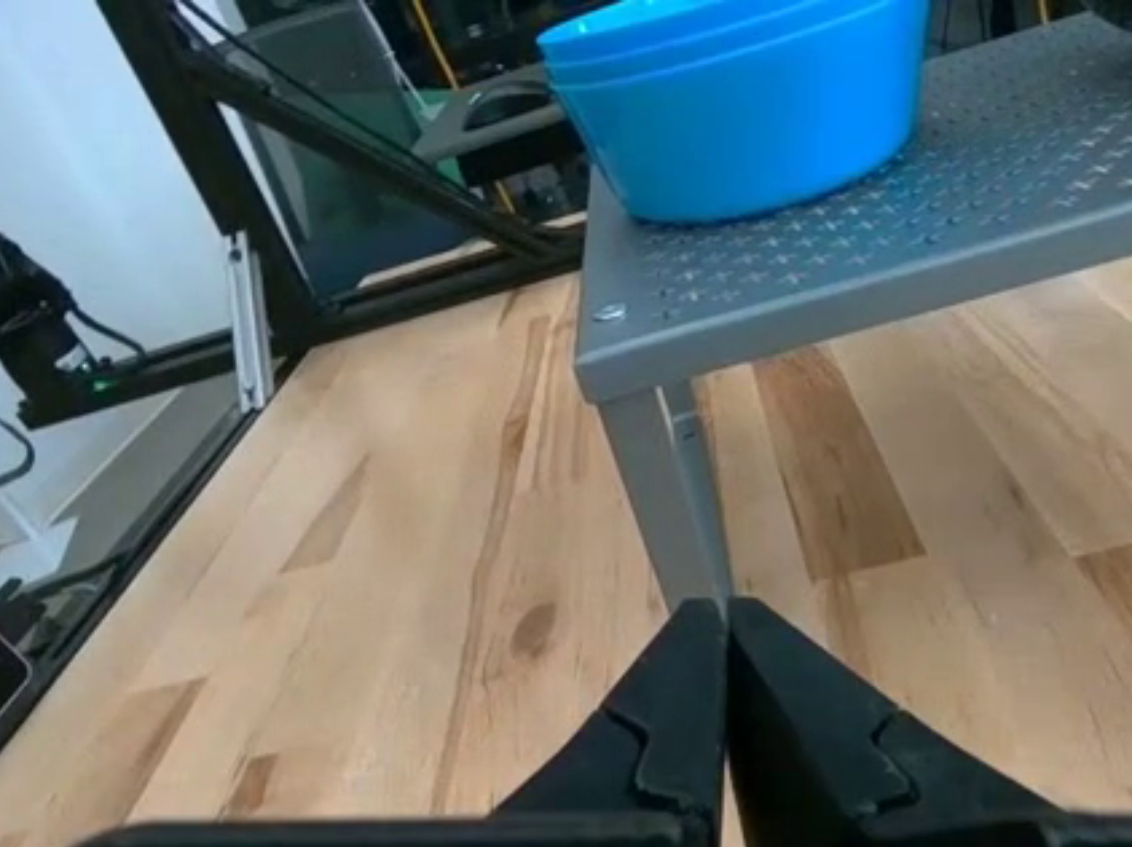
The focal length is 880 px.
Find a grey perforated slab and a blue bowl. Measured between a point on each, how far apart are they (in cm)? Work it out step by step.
Grey perforated slab: at (1093, 151), depth ~ 22.7 cm
Blue bowl: at (728, 135), depth ~ 23.4 cm
Offset across the image ~ 9.6 cm
Depth offset = 23.4 - 22.7 = 0.7 cm
Distance = sqrt(offset across the image**2 + depth offset**2) = sqrt(9.6**2 + 0.7**2) = 9.6 cm
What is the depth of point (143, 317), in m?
2.54
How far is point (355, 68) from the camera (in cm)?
284.9
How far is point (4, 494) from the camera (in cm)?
215.4
